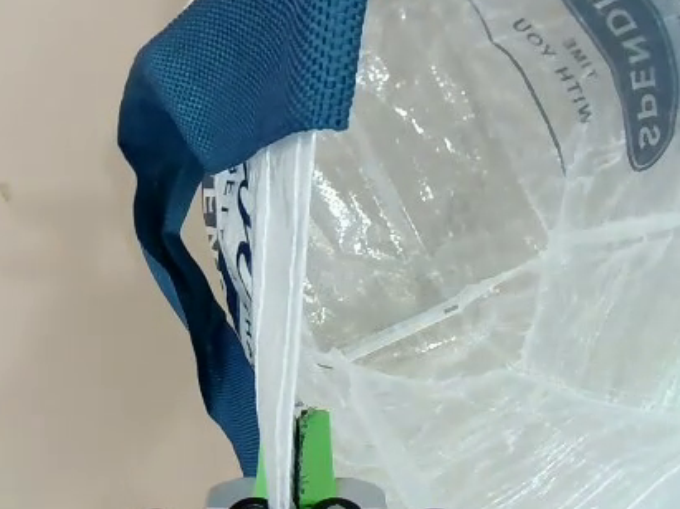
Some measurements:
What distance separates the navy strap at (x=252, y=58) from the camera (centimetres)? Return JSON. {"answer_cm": 10.2}
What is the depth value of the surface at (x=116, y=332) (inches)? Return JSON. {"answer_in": 14.9}
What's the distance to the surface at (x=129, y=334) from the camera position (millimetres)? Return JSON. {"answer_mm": 381}
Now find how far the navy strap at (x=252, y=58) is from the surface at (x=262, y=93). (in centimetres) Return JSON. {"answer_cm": 0.7}
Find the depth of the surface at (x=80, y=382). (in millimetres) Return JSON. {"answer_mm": 374}
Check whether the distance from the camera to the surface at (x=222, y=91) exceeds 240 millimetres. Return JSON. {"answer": false}
